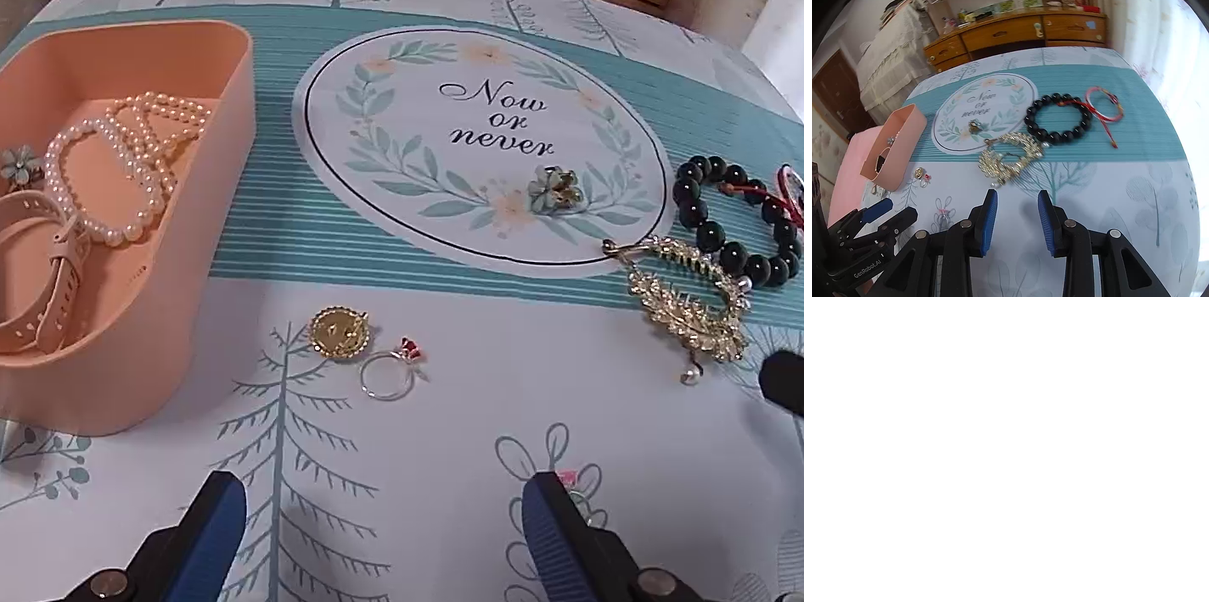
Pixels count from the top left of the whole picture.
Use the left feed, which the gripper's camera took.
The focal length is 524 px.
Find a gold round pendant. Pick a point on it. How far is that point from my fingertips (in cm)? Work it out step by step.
Where the fingertips would meet: pixel (385, 472), depth: about 13.1 cm
Gold round pendant: pixel (342, 333), depth: about 17.3 cm
Forward = object depth - fingertip depth = 17.3 - 13.1 = 4.2 cm
Right of the fingertips: about -1.4 cm
Down from the fingertips: about -3.6 cm
Distance = sqrt(forward^2 + right^2 + down^2) = sqrt(4.2^2 + (-1.4)^2 + (-3.6)^2) = 5.7 cm
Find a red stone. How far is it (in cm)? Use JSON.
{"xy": [391, 371], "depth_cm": 17.2}
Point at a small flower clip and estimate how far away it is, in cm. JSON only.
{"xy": [557, 189], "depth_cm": 21.5}
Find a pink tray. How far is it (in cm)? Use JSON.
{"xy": [180, 277], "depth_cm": 15.1}
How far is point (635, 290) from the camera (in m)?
0.199
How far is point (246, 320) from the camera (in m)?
0.176
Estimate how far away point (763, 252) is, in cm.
23.4
